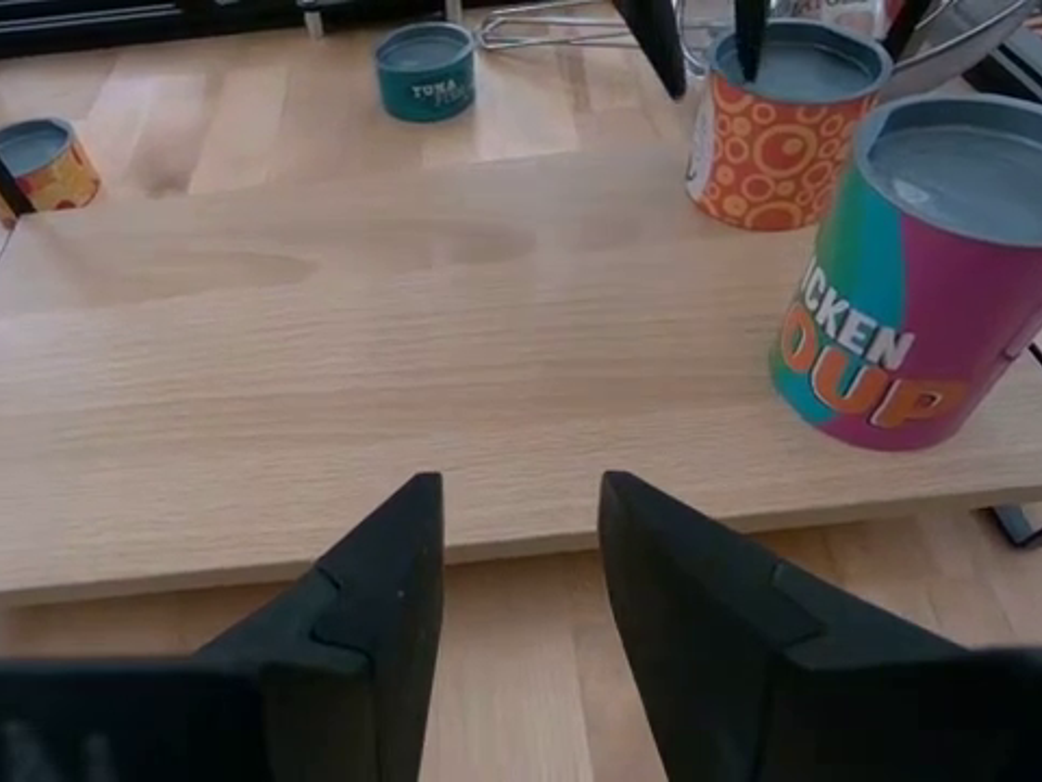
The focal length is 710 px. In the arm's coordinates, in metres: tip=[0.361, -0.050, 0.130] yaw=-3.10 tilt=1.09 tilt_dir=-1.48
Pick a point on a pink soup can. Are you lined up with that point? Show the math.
Pink soup can: at (947, 274)
Where the gripper would land if it went straight down: (540, 761)
Offset right in the image ≈ 0.106 m
Offset up in the image ≈ 0.079 m
Image right, in the arm's axes = (cos(yaw), sin(yaw)) = (cos(-3.10), sin(-3.10)) = (-0.999, -0.042)
Image up, in the arm's axes = (-sin(yaw), cos(yaw)) = (0.042, -0.999)
Move = offset right × image right + offset up × image up = 0.106 × (-0.999, -0.042) + 0.079 × (0.042, -0.999) = (-0.103, -0.083) m
Target = tip + move = (0.361, -0.050) + (-0.103, -0.083) = (0.258, -0.133) m
Length of the move = √((-0.103)² + (-0.083)²) = 0.132 m
Lined up (within 0.02 m)? 0.132 ≥ 0.02, so no
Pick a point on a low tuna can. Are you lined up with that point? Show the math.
Low tuna can: at (422, 70)
Where the gripper would land if it went straight down: (540, 761)
Offset right in the image ≈ -0.047 m
Offset up in the image ≈ 0.370 m
Image right, in the arm's axes = (cos(yaw), sin(yaw)) = (cos(-3.10), sin(-3.10)) = (-0.999, -0.042)
Image up, in the arm's axes = (-sin(yaw), cos(yaw)) = (0.042, -0.999)
Move = offset right × image right + offset up × image up = -0.047 × (-0.999, -0.042) + 0.370 × (0.042, -0.999) = (0.062, -0.368) m
Target = tip + move = (0.361, -0.050) + (0.062, -0.368) = (0.423, -0.418) m
Length of the move = √(0.062² + (-0.368)²) = 0.373 m
Lined up (within 0.02 m)? 0.373 ≥ 0.02, so no
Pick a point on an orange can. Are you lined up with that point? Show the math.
Orange can: at (776, 120)
Where the gripper would land if it went straight down: (540, 761)
Offset right in the image ≈ 0.100 m
Offset up in the image ≈ 0.189 m
Image right, in the arm's axes = (cos(yaw), sin(yaw)) = (cos(-3.10), sin(-3.10)) = (-0.999, -0.042)
Image up, in the arm's axes = (-sin(yaw), cos(yaw)) = (0.042, -0.999)
Move = offset right × image right + offset up × image up = 0.100 × (-0.999, -0.042) + 0.189 × (0.042, -0.999) = (-0.092, -0.193) m
Target = tip + move = (0.361, -0.050) + (-0.092, -0.193) = (0.269, -0.243) m
Length of the move = √((-0.092)² + (-0.193)²) = 0.214 m
Lined up (within 0.02 m)? 0.214 ≥ 0.02, so no
